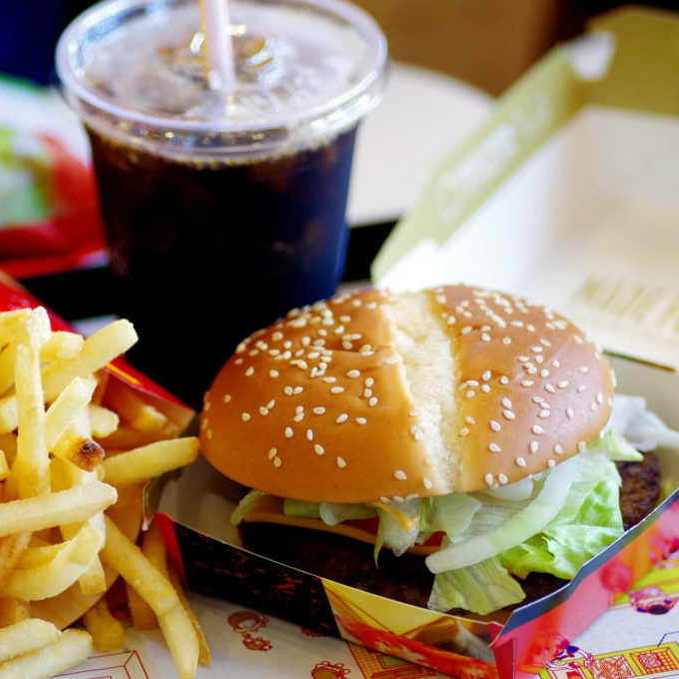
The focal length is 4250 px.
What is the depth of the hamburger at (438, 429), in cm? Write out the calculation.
Opposite edges: (199, 443), (678, 443)
Physical span ≈ 12.7 cm
Span in pixels = 678 - 199 = 479 px
Distance from the camera = focal length × physical span / span in pixels = 4250 × 12.7 / 479 = 112.7 cm
